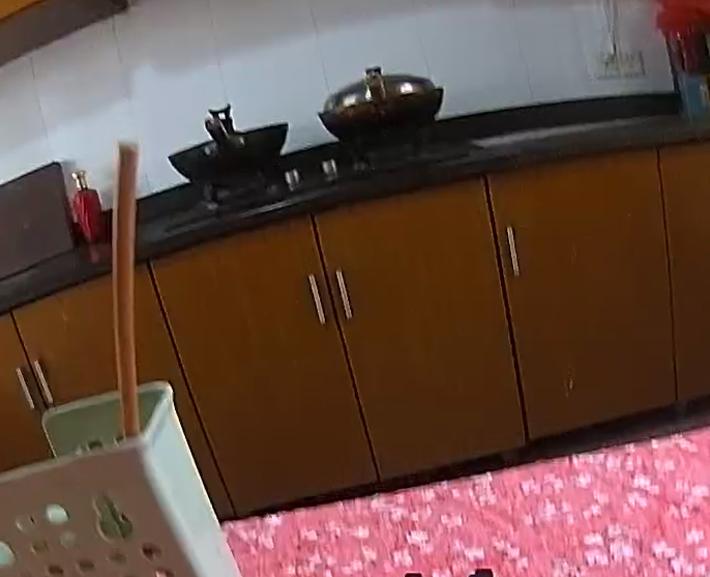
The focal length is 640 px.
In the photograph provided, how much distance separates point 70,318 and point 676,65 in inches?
71.55

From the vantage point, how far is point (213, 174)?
1.547 meters

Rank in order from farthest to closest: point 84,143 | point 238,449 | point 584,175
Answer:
point 84,143, point 238,449, point 584,175

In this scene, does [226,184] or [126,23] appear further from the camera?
[126,23]

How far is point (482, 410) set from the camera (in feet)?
4.831

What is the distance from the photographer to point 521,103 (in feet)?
6.069

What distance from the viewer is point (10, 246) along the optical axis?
1.834 m

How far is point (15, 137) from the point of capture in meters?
1.840

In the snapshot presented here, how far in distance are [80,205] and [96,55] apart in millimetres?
475

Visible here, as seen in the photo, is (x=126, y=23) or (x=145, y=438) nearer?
(x=145, y=438)

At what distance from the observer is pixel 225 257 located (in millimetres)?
1376

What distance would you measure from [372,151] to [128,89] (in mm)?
824

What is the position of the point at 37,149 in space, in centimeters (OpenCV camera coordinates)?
(-101.7, -48.8, 185.1)

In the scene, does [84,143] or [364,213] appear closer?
[364,213]

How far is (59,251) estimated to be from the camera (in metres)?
1.841

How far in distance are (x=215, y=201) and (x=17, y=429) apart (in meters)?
0.762

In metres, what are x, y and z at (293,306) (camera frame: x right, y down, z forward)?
(-0.134, 0.036, 1.402)

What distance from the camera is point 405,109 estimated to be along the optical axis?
4.914 feet

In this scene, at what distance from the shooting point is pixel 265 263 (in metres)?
1.380

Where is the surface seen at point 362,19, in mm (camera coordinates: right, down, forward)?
(-1, -810, 1797)

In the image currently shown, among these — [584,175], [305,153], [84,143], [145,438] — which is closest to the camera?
[145,438]

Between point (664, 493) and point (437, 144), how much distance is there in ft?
4.858

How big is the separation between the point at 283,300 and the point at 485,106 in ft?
2.980
